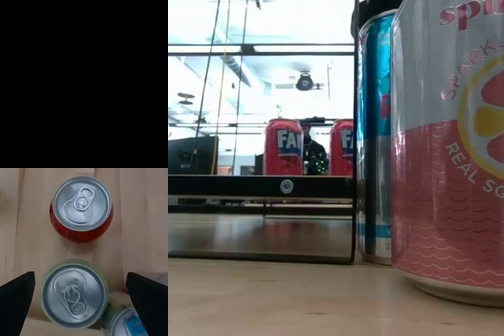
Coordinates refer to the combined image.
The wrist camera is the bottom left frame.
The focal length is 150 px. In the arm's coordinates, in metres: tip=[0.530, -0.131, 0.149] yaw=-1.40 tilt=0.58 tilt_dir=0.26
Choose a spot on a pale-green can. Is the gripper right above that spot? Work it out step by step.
Pale-green can: at (74, 293)
Spot straight below the gripper: (82, 281)
Offset right in the picture ≈ -0.007 m
Offset up in the picture ≈ -0.010 m
Picture right, in the arm's axes = (cos(yaw), sin(yaw)) = (cos(-1.40), sin(-1.40)) = (0.170, -0.985)
Picture up, in the arm's axes = (-sin(yaw), cos(yaw)) = (0.985, 0.170)
Move = offset right × picture right + offset up × picture up = -0.007 × (0.170, -0.985) + (-0.010) × (0.985, 0.170) = (-0.011, 0.005) m
Goal = tip + move = (0.530, -0.131) + (-0.011, 0.005) = (0.519, -0.126) m
Length of the move = √((-0.011)² + 0.005²) = 0.012 m
Lined up (within 0.02 m)? 0.012 < 0.02, so yes
